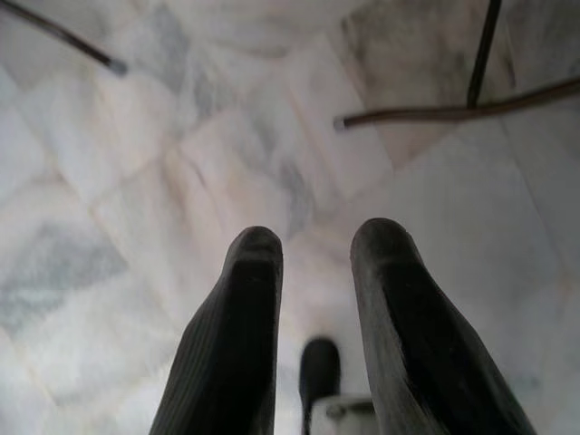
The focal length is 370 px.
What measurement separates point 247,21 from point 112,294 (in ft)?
1.958

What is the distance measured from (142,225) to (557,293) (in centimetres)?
76.7

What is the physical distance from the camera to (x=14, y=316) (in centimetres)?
68.4

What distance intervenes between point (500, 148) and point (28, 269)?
3.008 feet

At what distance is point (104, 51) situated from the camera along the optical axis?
29.48 inches

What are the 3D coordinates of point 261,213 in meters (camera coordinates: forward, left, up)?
(0.694, 0.058, 0.007)

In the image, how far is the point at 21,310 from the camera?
685 mm

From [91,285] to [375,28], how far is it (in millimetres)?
742

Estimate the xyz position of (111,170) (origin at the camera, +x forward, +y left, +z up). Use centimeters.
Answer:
(71.1, 34.7, 8.8)

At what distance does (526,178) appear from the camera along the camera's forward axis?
0.699 meters

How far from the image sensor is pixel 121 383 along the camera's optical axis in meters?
0.668

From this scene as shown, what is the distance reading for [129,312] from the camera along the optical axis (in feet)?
2.232

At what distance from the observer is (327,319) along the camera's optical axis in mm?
668

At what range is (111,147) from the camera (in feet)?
2.353

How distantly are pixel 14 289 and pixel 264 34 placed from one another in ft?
2.234

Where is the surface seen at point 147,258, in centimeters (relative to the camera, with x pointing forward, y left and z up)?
(69.0, 26.9, -7.7)

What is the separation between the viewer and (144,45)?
748 mm

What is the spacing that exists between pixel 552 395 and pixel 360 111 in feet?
2.008
